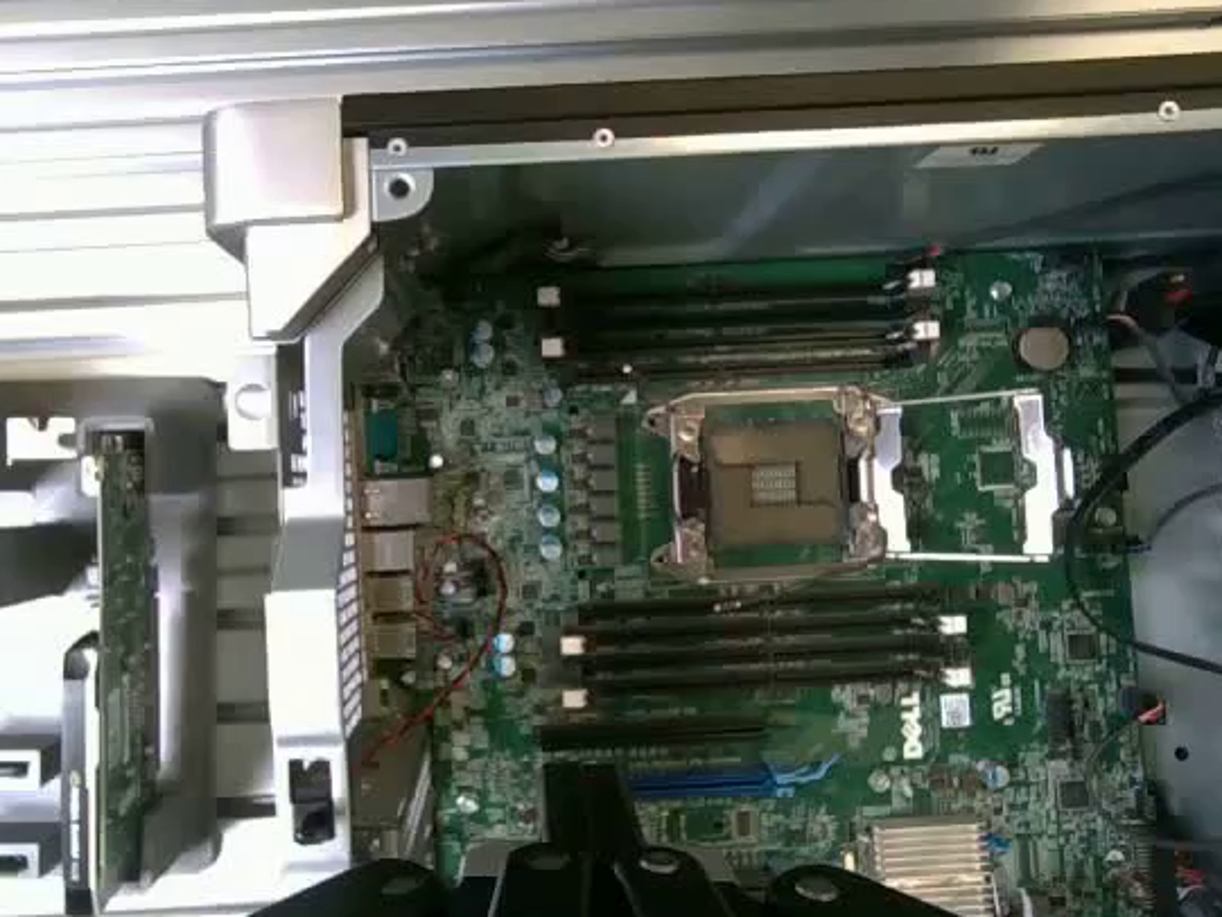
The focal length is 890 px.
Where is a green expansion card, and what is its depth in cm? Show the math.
Location: (111, 667)
Opposite edges: (110, 432), (110, 897)
Apparent span = 897 - 432 = 465 px
Actual span ≈ 16.2 cm
Distance = focal length · actual span / apparent span = 890 · 16.2 / 465 = 31.0 cm
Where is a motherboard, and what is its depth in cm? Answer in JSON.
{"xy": [714, 531], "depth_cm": 36.0}
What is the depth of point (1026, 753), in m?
0.36
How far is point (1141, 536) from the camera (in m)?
0.36
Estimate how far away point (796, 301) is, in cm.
36.4
